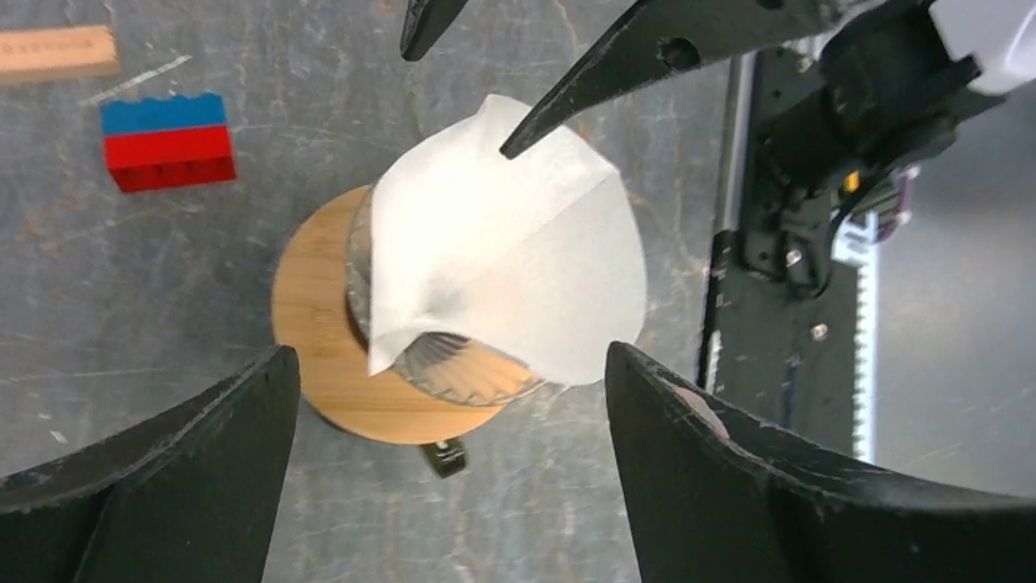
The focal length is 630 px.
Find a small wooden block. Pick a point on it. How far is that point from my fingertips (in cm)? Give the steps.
Where the fingertips would meet: pixel (449, 359), depth ≈ 14.9 cm
Small wooden block: pixel (59, 53), depth ≈ 35.6 cm
Forward = object depth − fingertip depth = 35.6 − 14.9 = 20.7 cm
Right of the fingertips ≈ -22.5 cm
Down from the fingertips ≈ -14.8 cm
Total distance = √(forward² + right² + down²) = √(20.7² + (-22.5)² + (-14.8)²) = 34.0 cm
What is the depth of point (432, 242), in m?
0.19
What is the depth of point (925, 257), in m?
0.48
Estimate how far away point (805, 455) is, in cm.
8.2
